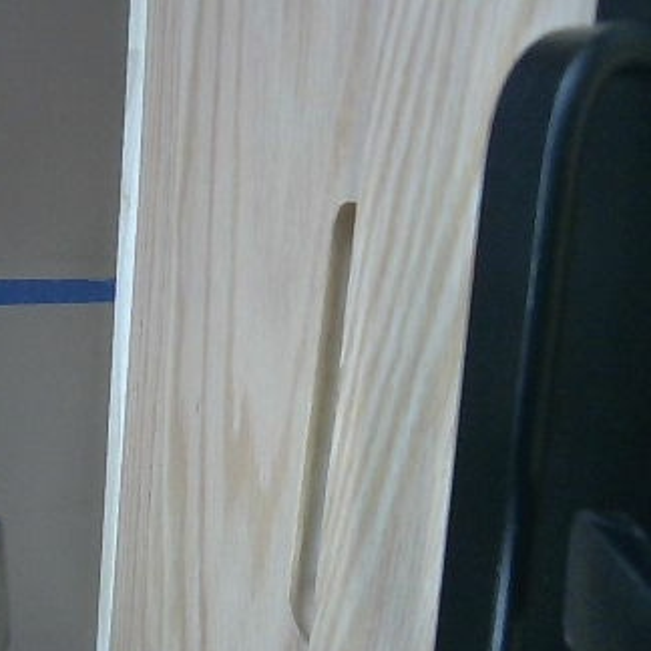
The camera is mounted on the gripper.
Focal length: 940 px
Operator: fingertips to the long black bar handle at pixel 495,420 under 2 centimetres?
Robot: Nope
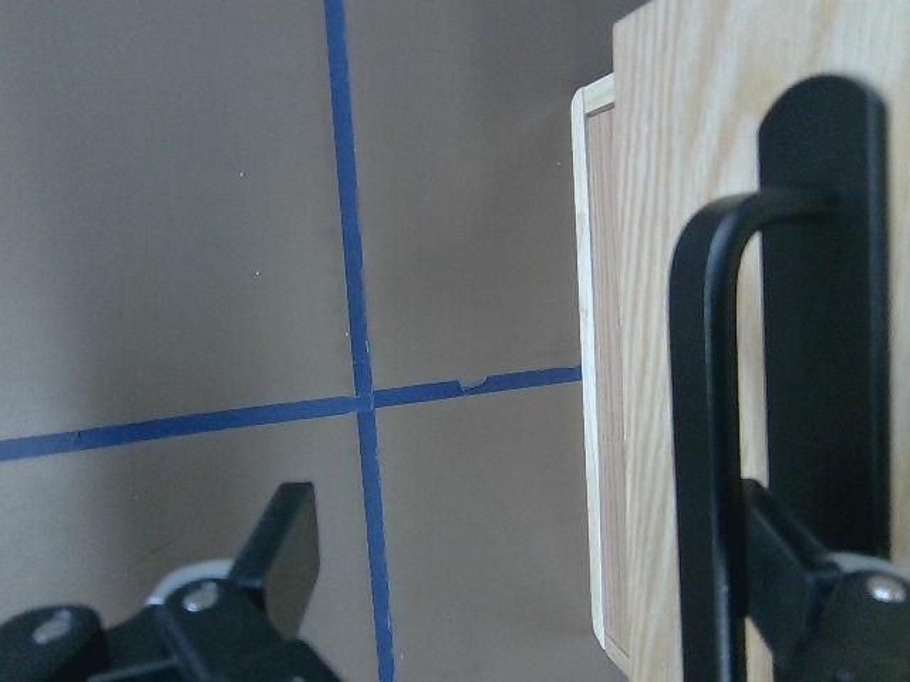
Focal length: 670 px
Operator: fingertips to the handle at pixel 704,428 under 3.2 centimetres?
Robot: Nope
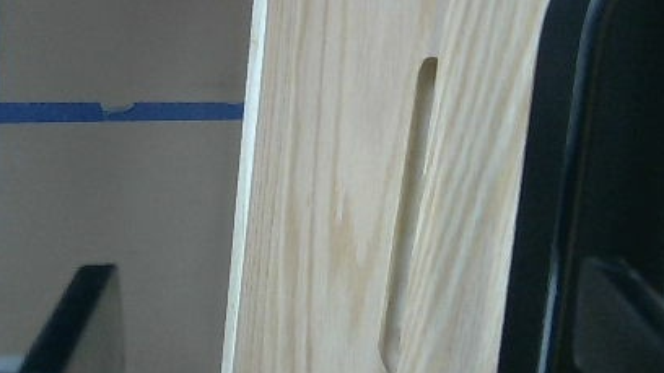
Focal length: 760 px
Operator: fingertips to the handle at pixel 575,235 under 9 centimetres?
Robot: Yep
